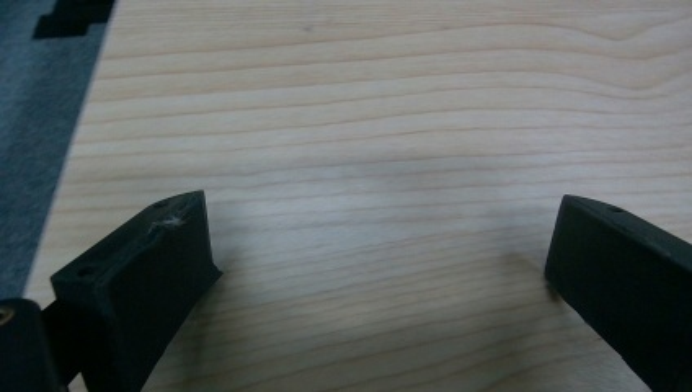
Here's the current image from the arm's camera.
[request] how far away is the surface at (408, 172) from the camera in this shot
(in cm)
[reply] 11.4 cm
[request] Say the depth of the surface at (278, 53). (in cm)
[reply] 13.7 cm
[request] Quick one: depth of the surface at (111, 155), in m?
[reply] 0.119 m
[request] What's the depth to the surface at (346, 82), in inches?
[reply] 5.1 in
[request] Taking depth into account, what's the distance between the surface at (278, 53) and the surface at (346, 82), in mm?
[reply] 31 mm
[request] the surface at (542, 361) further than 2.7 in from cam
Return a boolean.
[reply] true
